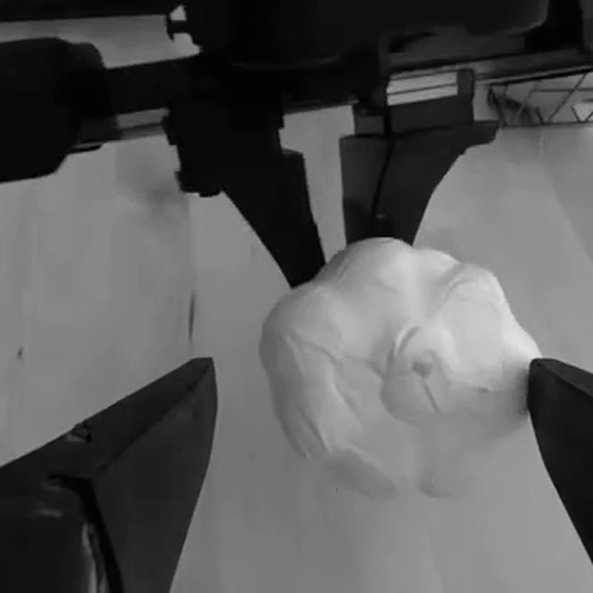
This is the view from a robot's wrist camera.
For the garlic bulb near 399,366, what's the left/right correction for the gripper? right 0.5 cm
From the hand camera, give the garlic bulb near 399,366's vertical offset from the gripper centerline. up 0.5 cm
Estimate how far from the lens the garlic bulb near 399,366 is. 10.5 cm
